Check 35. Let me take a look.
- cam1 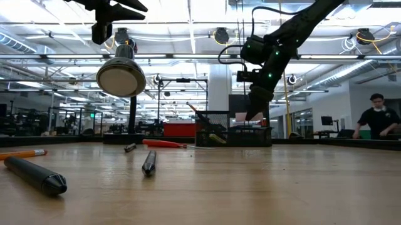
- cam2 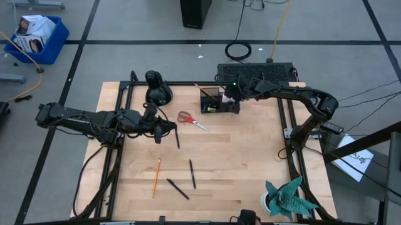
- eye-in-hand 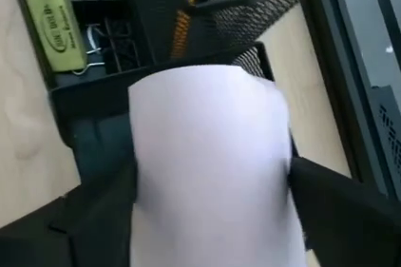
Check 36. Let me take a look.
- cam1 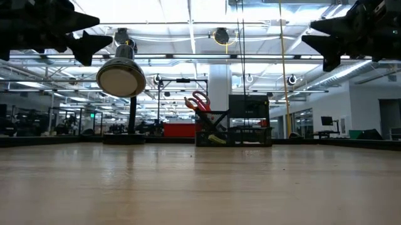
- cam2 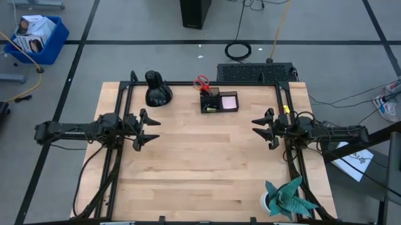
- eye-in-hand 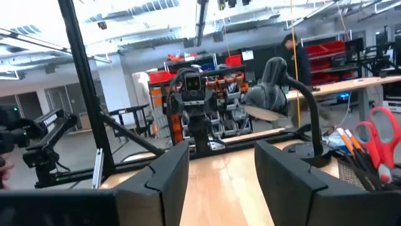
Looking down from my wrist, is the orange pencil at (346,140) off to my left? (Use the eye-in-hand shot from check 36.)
No.
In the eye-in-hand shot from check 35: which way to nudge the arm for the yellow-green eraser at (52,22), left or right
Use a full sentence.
To bring the tool in line with the yellow-green eraser at (52,22), nudge it left.
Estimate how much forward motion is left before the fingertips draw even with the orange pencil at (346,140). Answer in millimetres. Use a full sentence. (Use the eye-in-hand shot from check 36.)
Ignoring sideways offset, the orange pencil at (346,140) is ahead of the fingertips along the approach axis by 225 millimetres.
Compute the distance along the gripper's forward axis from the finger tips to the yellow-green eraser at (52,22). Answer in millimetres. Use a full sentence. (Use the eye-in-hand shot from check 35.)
Looking down the gripper's axis, the fingertips are behind the yellow-green eraser at (52,22) by 69 millimetres.
